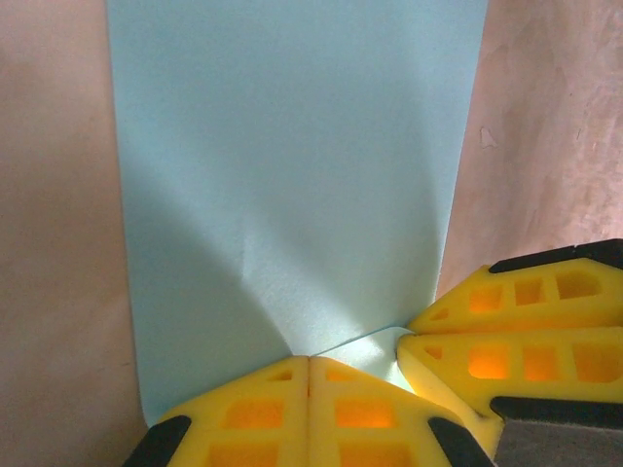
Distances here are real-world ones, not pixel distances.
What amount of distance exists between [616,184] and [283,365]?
0.346m

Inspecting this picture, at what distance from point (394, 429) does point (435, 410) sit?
0.010m

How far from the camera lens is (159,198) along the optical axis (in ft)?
0.204

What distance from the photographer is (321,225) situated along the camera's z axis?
8.9 centimetres

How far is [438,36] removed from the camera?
102 millimetres

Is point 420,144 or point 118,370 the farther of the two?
point 420,144

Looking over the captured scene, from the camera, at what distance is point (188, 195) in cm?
6.6

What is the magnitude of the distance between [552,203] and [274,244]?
186 mm

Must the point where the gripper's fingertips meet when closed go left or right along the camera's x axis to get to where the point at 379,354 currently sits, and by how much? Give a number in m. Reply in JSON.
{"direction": "right", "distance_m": 0.022}

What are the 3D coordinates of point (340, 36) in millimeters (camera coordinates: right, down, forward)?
(7, -42, 80)

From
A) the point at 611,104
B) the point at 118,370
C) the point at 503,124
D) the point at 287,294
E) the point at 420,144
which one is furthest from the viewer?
the point at 611,104

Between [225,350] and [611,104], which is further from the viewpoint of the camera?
[611,104]

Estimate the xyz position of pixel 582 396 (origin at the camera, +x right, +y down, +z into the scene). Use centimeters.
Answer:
(6.0, 3.4, 8.1)

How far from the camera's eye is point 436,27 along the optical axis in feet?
0.330

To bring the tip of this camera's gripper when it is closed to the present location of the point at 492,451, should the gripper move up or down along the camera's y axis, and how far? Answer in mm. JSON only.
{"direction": "down", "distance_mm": 18}

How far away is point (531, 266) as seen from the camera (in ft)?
0.384

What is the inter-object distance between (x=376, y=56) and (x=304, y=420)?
78 millimetres

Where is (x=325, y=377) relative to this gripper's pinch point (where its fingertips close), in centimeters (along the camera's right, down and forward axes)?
(0.3, -0.5, -1.4)

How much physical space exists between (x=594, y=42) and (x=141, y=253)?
0.770 feet

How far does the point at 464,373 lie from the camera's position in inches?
3.89

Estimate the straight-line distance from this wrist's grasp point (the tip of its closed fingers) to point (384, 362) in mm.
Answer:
36

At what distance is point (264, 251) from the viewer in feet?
0.261

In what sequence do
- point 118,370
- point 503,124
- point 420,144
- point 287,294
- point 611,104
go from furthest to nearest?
point 611,104, point 503,124, point 420,144, point 287,294, point 118,370

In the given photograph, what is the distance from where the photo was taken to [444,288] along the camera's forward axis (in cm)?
13.9

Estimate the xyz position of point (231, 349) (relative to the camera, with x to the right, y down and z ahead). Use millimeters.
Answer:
(-15, 23, 79)

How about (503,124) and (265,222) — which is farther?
(503,124)

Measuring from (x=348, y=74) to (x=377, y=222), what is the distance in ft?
0.126
